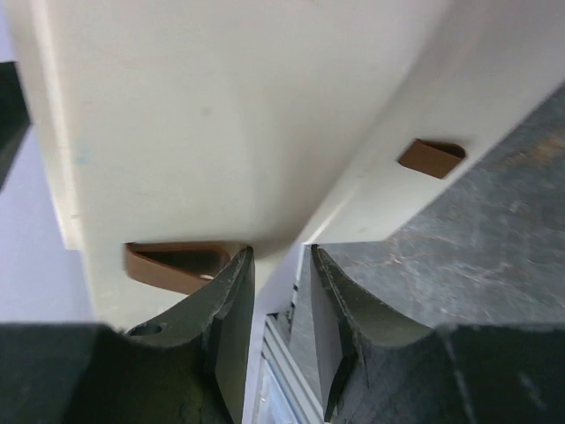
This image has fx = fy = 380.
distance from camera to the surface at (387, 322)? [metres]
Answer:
0.077
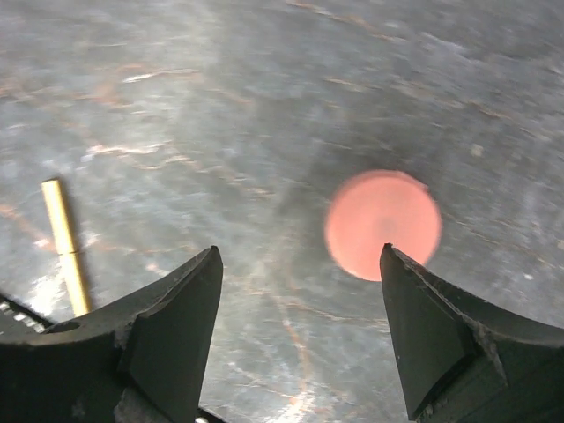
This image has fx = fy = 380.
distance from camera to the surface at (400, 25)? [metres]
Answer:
0.166
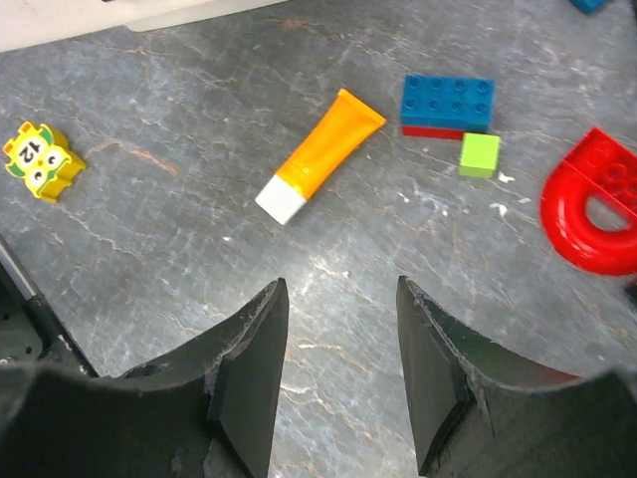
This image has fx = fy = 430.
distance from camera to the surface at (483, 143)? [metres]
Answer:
0.301
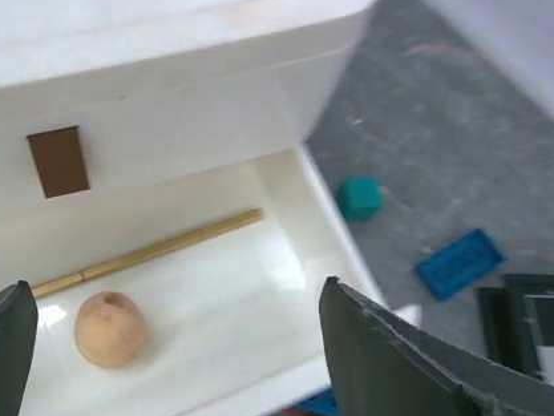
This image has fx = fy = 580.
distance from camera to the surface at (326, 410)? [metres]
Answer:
0.370
